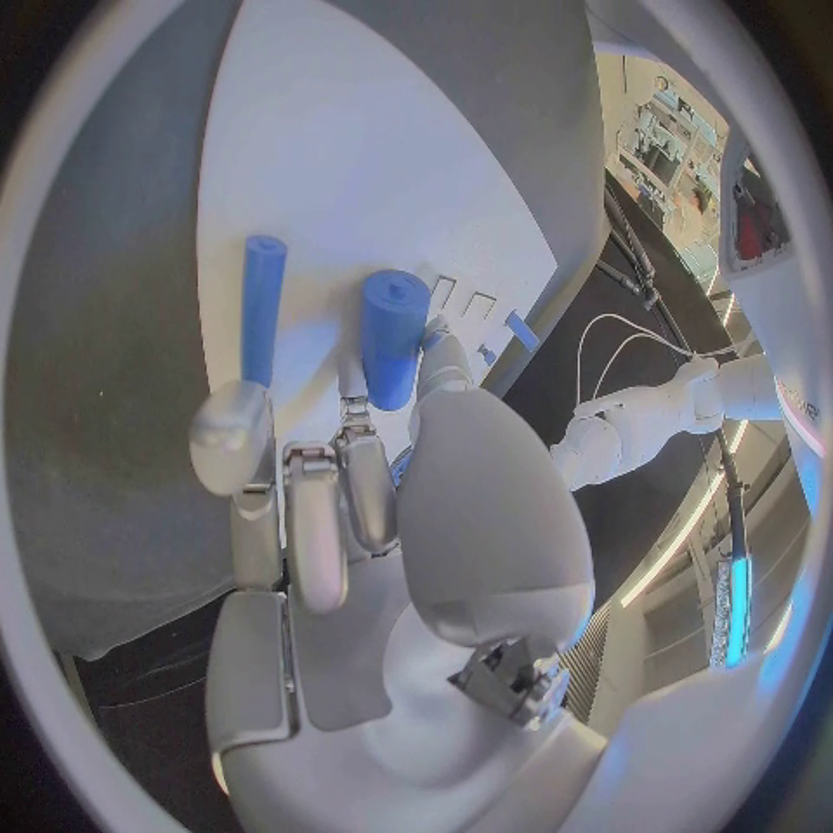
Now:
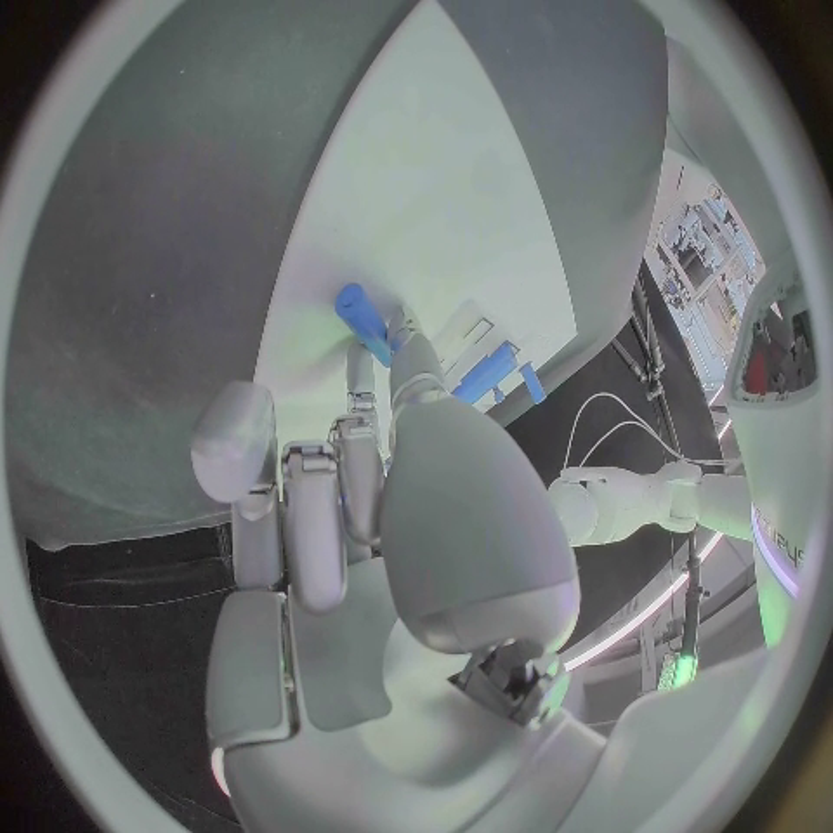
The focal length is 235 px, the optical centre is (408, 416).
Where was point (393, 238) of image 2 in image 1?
[306, 232]
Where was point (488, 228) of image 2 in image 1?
[414, 178]
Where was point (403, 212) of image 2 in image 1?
[307, 200]
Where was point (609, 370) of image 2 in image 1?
[602, 293]
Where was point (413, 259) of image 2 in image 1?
[338, 245]
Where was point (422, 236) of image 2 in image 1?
[339, 217]
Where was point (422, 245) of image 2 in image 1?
[342, 226]
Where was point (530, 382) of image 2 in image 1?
[521, 334]
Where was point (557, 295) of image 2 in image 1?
[523, 229]
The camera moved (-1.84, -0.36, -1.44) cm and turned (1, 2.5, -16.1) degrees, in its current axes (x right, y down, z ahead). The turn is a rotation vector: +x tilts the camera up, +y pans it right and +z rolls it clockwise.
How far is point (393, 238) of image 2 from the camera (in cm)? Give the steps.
In image 1: (306, 232)
Lens distortion: too large to triangulate
Depth ≈ 8.7 cm
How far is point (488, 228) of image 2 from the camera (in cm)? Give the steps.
In image 1: (414, 178)
Lens distortion: too large to triangulate
Depth ≈ 10.0 cm
